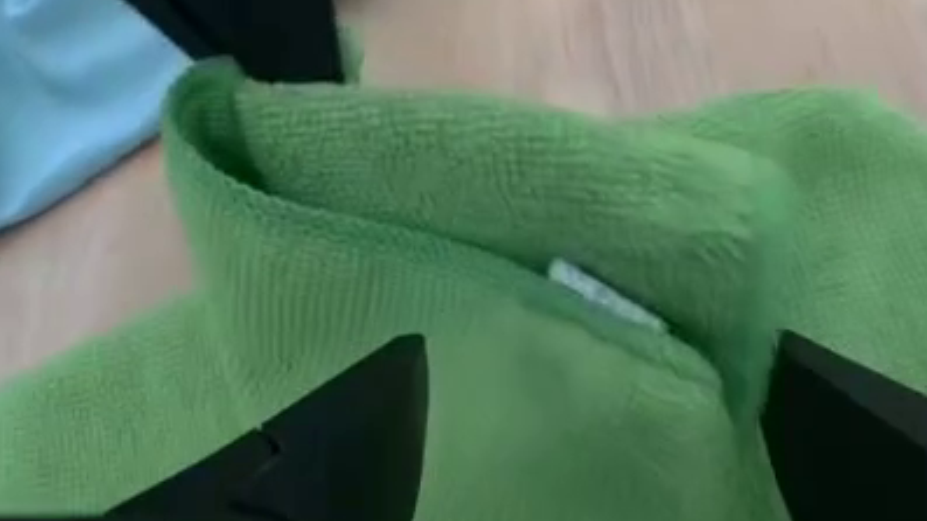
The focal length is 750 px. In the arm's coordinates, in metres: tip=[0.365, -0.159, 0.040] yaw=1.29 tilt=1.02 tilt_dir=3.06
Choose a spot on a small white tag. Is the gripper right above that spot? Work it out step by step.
Small white tag: pixel (568, 274)
Spot straight below the gripper: (591, 367)
Offset right in the image ≈ -0.001 m
Offset up in the image ≈ 0.012 m
Image right, in the arm's axes = (cos(yaw), sin(yaw)) = (cos(1.29), sin(1.29)) = (0.277, 0.961)
Image up, in the arm's axes = (-sin(yaw), cos(yaw)) = (-0.961, 0.277)
Move = offset right × image right + offset up × image up = -0.001 × (0.277, 0.961) + 0.012 × (-0.961, 0.277) = (-0.012, 0.002) m
Target = tip + move = (0.365, -0.159) + (-0.012, 0.002) = (0.353, -0.157) m
Length of the move = √((-0.012)² + 0.002²) = 0.012 m
Lined up (within 0.02 m)? 0.012 < 0.02, so yes
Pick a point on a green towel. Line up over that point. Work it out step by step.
Green towel: pixel (771, 213)
Spot straight below the gripper: (591, 367)
Offset right in the image ≈ 0.028 m
Offset up in the image ≈ 0.012 m
Image right, in the arm's axes = (cos(yaw), sin(yaw)) = (cos(1.29), sin(1.29)) = (0.277, 0.961)
Image up, in the arm's axes = (-sin(yaw), cos(yaw)) = (-0.961, 0.277)
Move = offset right × image right + offset up × image up = 0.028 × (0.277, 0.961) + 0.012 × (-0.961, 0.277) = (-0.004, 0.030) m
Target = tip + move = (0.365, -0.159) + (-0.004, 0.030) = (0.361, -0.129) m
Length of the move = √((-0.004)² + 0.030²) = 0.030 m
Lined up already (within 0.02 m)? 0.030 ≥ 0.02, so no
